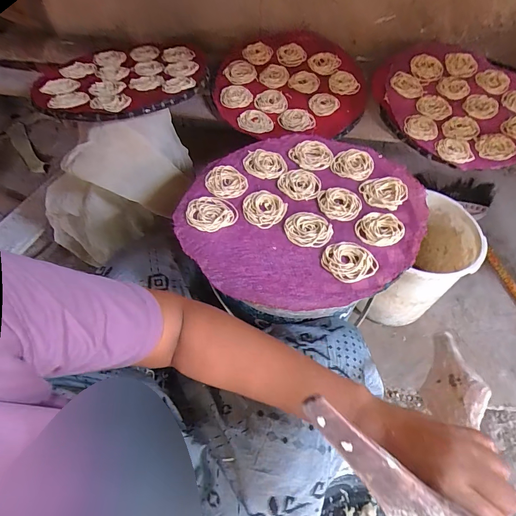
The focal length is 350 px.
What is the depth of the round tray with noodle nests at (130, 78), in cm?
72.4
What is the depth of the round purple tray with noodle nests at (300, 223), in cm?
55.1
